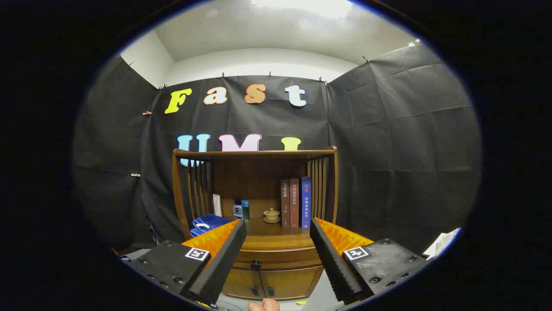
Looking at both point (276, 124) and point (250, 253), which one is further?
point (276, 124)

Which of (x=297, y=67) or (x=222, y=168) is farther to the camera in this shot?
(x=297, y=67)

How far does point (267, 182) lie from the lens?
74.0 cm

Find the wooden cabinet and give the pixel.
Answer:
[254,194]

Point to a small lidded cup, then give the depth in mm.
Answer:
(271,214), 634 mm

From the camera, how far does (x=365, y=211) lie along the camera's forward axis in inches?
31.74

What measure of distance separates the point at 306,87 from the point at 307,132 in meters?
0.586

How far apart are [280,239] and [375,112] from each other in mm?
1060

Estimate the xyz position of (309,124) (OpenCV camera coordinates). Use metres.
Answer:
(0.265, -0.369, 1.183)

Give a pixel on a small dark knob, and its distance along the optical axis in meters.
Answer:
[256,263], 0.361 meters

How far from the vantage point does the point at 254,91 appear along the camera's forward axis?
1147 millimetres

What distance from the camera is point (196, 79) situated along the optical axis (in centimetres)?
109.4

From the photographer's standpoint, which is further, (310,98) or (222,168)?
(310,98)

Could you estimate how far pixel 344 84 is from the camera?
3.453ft

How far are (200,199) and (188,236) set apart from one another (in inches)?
9.05

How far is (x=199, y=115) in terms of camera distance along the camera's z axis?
3.432 ft

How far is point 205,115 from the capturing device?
3.462 ft

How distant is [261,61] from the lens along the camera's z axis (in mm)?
1248

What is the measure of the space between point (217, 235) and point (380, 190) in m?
0.952

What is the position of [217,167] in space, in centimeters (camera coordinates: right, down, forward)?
(-34.3, 4.1, 72.9)

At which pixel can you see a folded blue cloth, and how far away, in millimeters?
(208,223), 458 millimeters

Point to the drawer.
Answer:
[276,255]
